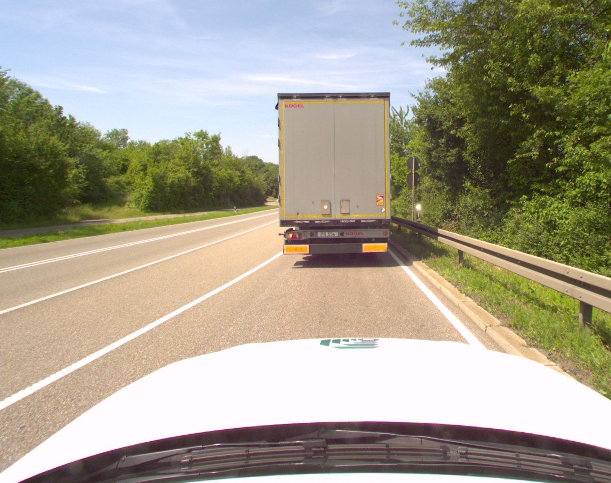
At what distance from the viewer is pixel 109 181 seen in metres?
52.8

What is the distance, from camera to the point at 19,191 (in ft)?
87.1

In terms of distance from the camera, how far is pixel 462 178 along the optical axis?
47.4 feet

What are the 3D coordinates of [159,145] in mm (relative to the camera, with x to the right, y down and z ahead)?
(-29598, -19626, 76954)

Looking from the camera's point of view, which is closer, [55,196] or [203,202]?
[55,196]

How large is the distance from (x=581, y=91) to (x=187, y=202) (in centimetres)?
5180

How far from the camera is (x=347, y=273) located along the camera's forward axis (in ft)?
25.7

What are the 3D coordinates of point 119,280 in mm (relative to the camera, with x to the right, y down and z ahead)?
(-3645, 712, 7845)

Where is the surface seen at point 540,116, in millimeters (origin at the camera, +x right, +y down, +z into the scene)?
(5872, -3044, 8254)

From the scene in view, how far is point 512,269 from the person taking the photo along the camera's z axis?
481cm

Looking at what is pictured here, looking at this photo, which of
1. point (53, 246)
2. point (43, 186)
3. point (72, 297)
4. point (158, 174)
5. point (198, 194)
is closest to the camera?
point (72, 297)

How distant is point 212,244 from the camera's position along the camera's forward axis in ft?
45.8

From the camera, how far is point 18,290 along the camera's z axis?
731cm

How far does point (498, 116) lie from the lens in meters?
9.63

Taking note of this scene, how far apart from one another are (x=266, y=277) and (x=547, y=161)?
8.03 meters

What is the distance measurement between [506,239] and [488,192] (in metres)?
5.03

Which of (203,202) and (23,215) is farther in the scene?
(203,202)

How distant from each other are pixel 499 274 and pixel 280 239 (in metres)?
9.38

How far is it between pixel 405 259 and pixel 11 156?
28.4 metres

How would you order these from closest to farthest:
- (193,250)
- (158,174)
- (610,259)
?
(610,259) → (193,250) → (158,174)

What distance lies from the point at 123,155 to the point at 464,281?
77.0m

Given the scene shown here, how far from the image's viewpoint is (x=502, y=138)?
39.2ft

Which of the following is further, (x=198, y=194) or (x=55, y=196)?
(x=198, y=194)
